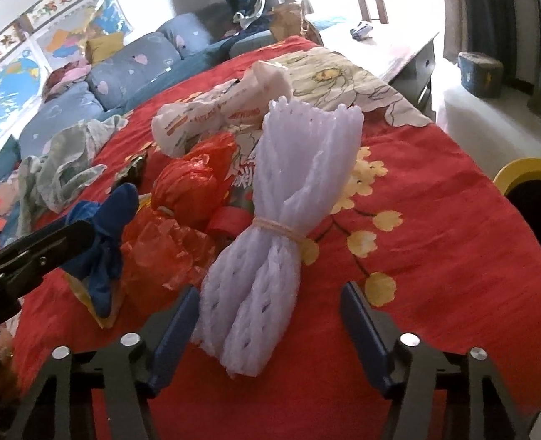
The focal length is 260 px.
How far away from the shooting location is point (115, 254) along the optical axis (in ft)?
0.508

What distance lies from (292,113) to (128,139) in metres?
0.402

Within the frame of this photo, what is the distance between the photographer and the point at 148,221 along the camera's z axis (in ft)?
0.466

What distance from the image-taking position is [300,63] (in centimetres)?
36.1

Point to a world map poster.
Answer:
(4, 100)

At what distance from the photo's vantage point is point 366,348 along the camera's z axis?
0.250 ft

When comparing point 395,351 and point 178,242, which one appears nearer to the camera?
point 395,351

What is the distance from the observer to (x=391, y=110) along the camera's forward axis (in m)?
0.201

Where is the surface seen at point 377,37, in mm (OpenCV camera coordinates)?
(508, -868, 912)

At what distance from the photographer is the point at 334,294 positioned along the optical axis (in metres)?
0.120

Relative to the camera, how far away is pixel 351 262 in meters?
0.128

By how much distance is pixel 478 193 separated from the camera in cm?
12.2

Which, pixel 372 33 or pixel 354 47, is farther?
pixel 372 33

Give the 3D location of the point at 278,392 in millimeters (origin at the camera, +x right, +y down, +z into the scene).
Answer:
(4, 77, 96)

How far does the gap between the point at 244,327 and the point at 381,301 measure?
0.064 metres

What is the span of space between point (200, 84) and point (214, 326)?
544 mm

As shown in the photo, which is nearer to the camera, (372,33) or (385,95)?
(385,95)

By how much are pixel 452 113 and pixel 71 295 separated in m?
1.623
